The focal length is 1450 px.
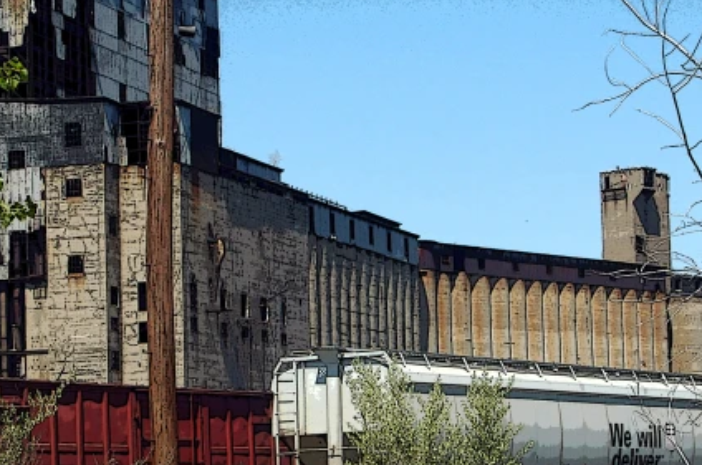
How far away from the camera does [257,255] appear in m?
62.3

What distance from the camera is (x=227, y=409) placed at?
1068 inches

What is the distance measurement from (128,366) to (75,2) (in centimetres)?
2004

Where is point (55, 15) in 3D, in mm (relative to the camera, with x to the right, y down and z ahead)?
(-13413, -9834, 66724)

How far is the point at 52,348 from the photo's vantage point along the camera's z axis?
57175 millimetres

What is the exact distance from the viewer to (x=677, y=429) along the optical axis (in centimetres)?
2722

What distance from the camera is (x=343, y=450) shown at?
74.6ft

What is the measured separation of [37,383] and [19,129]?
3719cm

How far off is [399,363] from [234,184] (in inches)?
1547

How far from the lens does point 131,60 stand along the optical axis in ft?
242

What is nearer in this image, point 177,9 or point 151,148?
point 151,148

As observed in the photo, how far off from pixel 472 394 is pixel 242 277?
4101 centimetres

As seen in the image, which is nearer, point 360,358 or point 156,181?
point 156,181

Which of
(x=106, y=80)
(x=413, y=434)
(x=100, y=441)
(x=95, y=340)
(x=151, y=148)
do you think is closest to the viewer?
(x=151, y=148)

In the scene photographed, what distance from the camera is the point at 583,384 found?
84.4 ft

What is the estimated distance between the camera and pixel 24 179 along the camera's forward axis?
58972 millimetres

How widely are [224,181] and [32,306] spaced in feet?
30.5

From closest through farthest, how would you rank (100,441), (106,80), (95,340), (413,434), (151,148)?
(151,148), (413,434), (100,441), (95,340), (106,80)

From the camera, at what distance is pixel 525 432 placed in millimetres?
23909

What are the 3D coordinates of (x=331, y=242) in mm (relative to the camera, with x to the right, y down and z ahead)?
(-919, 486, 70433)

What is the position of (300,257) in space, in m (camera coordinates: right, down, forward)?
(-2.28, 1.13, 65.75)

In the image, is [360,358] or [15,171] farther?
[15,171]

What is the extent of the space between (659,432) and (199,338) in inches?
1300
